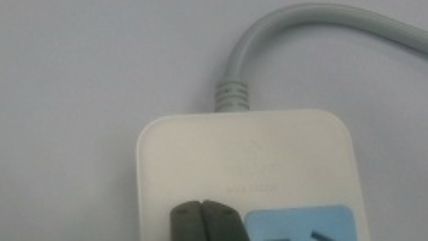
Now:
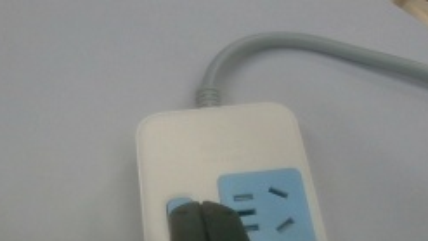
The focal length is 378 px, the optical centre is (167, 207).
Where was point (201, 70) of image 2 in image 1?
[221, 49]
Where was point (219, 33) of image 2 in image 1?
[245, 0]
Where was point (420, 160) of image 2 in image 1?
out of view
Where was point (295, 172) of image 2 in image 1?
[345, 212]
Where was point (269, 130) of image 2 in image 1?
[314, 150]
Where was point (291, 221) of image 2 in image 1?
out of view
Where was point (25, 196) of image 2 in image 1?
out of view
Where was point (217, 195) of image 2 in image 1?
hidden
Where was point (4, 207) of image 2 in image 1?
out of view
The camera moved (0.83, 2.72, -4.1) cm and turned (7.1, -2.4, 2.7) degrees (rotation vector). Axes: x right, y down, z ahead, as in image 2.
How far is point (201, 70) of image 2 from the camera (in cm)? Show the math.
Same point in image 1: (221, 49)
Lens distortion: small
Without the rotation = (221, 49) rotated by (-7.1, 2.4, -2.7) degrees = (228, 98)
Parallax in y = 98 - 70 = 28 px
Pixels from centre = 98 - 207 = -109 px
Depth = (focal length × move down - pixels from centre × move ahead) / parallax = (378 × 2.72 - (-109) × (-4.1)) / 28 = (1028.16 - 446.9) / 28 = 581.26 / 28 = 20.8 cm
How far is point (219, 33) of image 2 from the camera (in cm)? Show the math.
Same point in image 1: (245, 0)
Lens distortion: small
Without the rotation = (245, 0) rotated by (-7.1, 2.4, -2.7) degrees = (248, 52)
Parallax in x = 248 - 219 = 29 px
Pixels from centre = 248 - 167 = 81 px
Depth = (focal length × move right - pixels from centre × move ahead) / parallax = (378 × 0.83 - 81 × (-4.1)) / 29 = (313.74 - (-332.1)) / 29 = 645.84 / 29 = 22.3 cm
